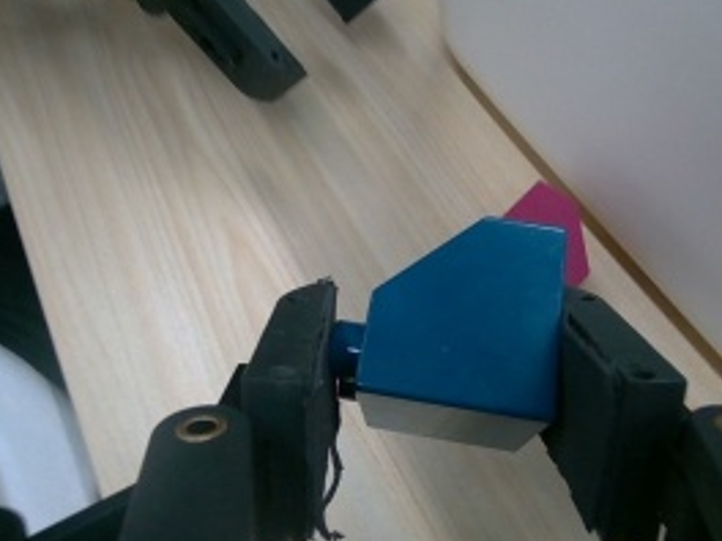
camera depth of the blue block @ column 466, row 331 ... 7.8 centimetres
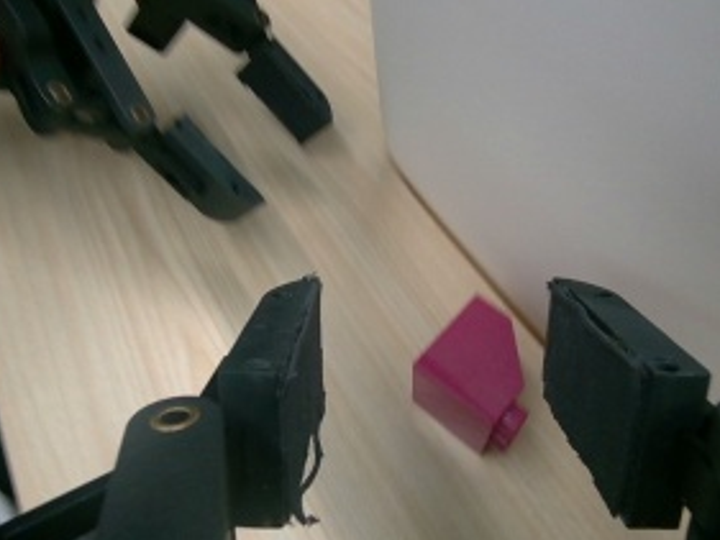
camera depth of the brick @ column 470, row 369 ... 15.9 centimetres
